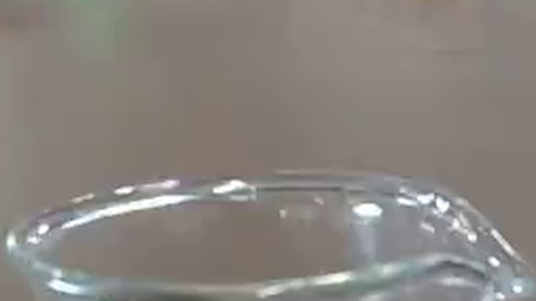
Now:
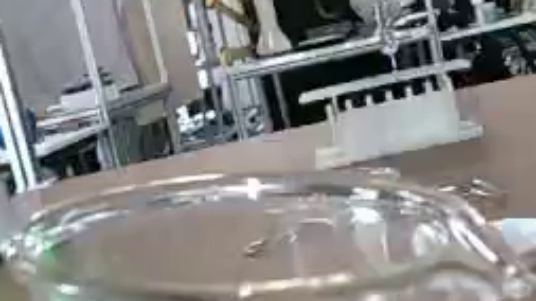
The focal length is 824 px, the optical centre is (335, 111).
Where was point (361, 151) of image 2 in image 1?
out of view
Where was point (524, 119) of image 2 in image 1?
out of view
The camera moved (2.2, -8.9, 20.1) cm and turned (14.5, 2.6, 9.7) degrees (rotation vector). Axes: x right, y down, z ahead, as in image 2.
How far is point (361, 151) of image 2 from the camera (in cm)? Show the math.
Same point in image 1: out of view, so can't triangulate
Depth by eye ≈ 106.8 cm
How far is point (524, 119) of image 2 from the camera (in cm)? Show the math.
Same point in image 1: out of view, so can't triangulate
Depth by eye ≈ 108.6 cm
